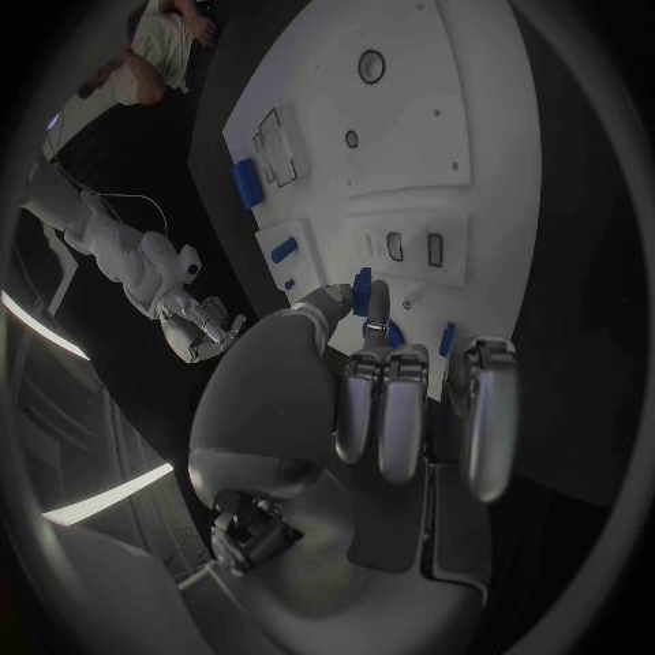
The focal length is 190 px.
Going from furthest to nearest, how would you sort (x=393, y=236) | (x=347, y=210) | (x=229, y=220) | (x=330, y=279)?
(x=229, y=220)
(x=330, y=279)
(x=347, y=210)
(x=393, y=236)

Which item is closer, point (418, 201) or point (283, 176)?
point (418, 201)

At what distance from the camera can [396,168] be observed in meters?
0.115

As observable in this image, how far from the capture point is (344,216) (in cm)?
18.1

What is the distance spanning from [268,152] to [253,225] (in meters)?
0.176

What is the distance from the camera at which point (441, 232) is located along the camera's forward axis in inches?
4.68

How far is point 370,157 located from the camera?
0.402ft

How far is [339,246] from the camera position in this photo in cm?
21.0

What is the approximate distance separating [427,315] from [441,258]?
0.059m

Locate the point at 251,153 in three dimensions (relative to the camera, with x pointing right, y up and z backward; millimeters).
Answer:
(-113, 203, -210)

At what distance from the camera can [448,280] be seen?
13.4cm

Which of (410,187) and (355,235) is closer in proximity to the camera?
(410,187)

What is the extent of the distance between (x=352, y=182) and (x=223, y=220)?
0.434 meters

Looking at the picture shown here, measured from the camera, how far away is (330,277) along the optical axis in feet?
0.826

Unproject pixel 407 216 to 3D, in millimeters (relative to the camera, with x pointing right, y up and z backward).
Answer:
(62, 72, -131)

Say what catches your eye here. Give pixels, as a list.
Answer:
- small blue peg (360,289)

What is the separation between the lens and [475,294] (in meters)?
0.128

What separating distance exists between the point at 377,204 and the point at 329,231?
2.83 inches
